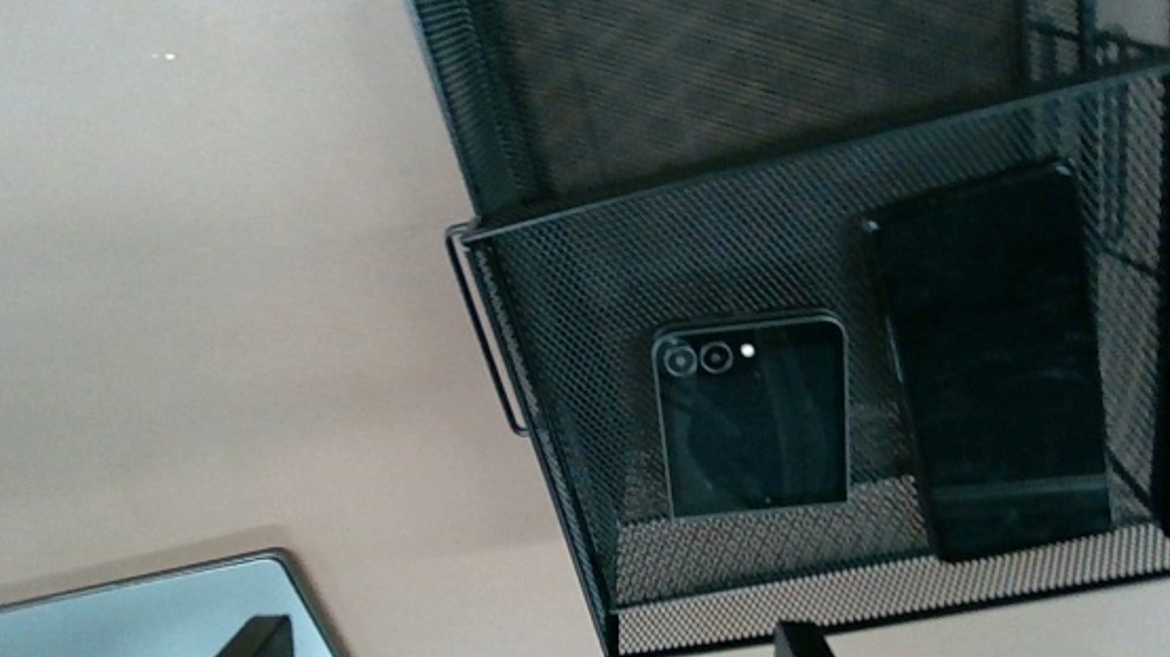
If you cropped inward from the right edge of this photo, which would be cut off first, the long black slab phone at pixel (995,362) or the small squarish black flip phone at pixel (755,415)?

The long black slab phone.

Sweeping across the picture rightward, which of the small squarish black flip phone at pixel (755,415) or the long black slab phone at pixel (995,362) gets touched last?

The long black slab phone.

